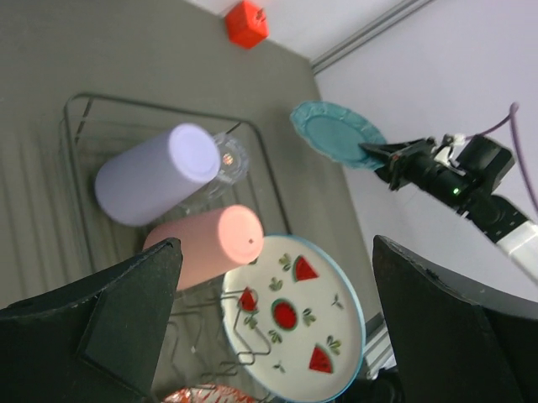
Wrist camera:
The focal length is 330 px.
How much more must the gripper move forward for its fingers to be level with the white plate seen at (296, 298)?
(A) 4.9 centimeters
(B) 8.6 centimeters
B
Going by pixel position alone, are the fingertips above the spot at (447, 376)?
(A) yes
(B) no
A
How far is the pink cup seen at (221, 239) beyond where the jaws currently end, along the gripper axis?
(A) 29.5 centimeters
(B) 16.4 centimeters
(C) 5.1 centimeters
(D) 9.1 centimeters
D
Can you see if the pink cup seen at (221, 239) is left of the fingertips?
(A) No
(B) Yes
B
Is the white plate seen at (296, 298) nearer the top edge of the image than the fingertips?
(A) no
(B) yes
A
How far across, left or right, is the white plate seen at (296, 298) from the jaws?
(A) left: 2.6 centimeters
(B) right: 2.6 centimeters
B
